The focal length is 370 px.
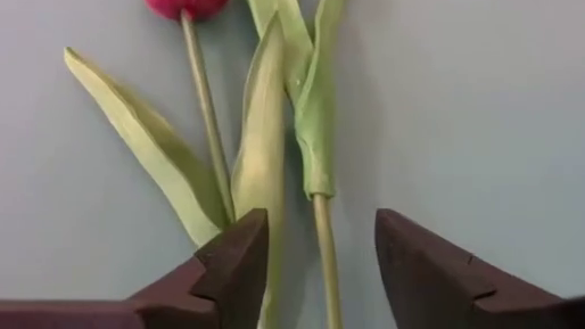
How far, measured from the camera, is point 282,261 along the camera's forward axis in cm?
12.4

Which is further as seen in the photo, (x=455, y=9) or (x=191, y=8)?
(x=455, y=9)

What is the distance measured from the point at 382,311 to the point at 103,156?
111 millimetres

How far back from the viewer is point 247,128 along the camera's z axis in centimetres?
12.4

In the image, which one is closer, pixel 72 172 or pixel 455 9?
pixel 72 172

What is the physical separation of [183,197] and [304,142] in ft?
0.145

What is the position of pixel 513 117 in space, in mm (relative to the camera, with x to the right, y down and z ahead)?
(100, -21, 165)

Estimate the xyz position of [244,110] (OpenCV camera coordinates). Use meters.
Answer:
(-0.017, -0.018, 0.127)

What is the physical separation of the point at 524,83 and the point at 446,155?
0.060 metres

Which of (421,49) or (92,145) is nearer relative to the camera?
(92,145)

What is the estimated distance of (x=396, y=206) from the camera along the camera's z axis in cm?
14.1

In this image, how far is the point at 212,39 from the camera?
5.67 inches

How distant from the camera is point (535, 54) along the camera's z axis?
179 mm

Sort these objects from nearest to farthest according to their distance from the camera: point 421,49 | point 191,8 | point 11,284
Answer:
point 11,284, point 191,8, point 421,49

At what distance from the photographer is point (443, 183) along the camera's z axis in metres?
0.149

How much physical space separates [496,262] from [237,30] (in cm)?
13.8

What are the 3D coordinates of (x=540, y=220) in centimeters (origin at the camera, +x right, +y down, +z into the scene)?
(10.4, 2.3, 15.3)

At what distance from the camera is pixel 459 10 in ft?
0.577

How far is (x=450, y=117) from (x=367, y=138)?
4.1 cm

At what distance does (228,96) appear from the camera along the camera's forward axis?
13.9 centimetres

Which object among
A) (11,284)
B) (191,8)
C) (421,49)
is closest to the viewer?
(11,284)

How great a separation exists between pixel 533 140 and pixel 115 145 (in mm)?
173

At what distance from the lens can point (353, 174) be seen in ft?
0.463
